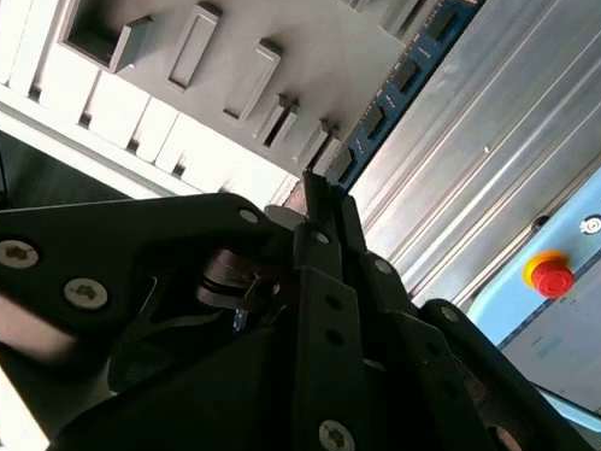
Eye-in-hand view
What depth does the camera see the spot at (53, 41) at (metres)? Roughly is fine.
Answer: 0.34 m, roughly.
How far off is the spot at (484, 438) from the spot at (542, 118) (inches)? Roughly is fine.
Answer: approx 13 in
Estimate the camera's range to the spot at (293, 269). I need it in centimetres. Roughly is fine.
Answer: Somewhere near 11 cm.
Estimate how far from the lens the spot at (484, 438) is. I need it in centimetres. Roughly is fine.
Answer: Maybe 8 cm.
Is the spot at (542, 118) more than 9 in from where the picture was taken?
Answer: Yes.
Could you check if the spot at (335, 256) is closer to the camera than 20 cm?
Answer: Yes.
